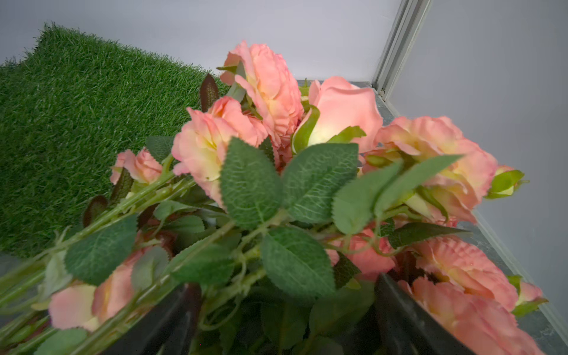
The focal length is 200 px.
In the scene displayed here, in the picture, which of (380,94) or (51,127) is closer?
(51,127)

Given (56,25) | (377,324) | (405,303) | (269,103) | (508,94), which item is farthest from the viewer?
(56,25)

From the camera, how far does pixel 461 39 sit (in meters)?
0.326

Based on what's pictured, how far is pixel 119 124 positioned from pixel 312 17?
32.9 centimetres

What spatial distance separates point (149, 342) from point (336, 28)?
0.432m

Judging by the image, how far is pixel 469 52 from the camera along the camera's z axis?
31.8 cm

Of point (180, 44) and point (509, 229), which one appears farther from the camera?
point (180, 44)

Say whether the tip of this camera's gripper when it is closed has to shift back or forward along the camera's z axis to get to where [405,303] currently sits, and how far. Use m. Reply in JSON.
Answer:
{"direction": "back", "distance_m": 0.022}

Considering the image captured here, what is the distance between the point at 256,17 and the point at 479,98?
376 mm

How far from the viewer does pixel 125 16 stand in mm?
327

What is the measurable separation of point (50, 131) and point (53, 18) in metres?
0.233

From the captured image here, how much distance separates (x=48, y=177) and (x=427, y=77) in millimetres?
565

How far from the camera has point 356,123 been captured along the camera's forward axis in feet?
0.382

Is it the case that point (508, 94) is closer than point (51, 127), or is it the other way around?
point (51, 127)

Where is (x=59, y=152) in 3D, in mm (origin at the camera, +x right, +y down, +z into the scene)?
(-241, -21, 213)

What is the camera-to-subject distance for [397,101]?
425 mm

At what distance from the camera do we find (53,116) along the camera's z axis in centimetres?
24.1

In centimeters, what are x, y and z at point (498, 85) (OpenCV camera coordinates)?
(30.8, -11.8, 28.6)

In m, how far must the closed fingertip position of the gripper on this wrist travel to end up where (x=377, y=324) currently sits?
0.047

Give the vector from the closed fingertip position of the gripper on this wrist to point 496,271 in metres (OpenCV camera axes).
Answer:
(0.109, -0.003, 0.008)

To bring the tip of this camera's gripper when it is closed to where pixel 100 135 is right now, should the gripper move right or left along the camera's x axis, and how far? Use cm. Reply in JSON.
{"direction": "left", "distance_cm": 21.3}

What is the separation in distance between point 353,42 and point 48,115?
1.524ft

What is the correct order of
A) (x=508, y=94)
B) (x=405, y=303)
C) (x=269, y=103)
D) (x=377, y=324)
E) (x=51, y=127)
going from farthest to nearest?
(x=508, y=94) → (x=51, y=127) → (x=269, y=103) → (x=377, y=324) → (x=405, y=303)

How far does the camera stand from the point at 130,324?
0.085 m

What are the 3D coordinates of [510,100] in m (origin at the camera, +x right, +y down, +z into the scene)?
(0.312, -0.095, 0.274)

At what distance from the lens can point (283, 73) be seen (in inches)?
4.93

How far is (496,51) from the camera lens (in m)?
0.287
